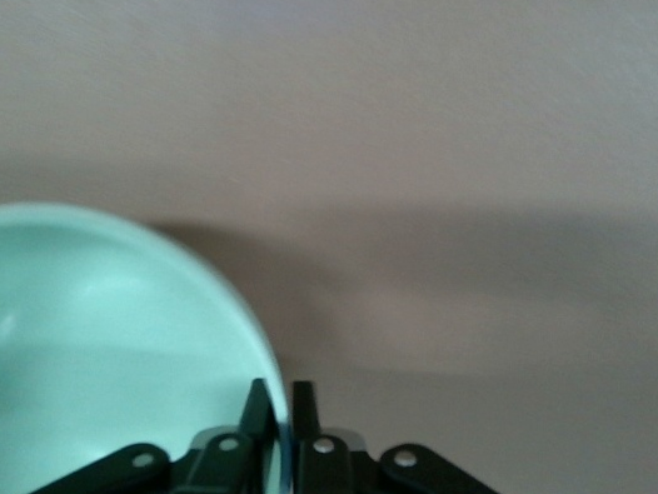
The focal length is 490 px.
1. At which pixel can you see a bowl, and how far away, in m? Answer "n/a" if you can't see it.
(80, 358), 0.171 metres
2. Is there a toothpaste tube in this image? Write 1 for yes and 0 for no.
0
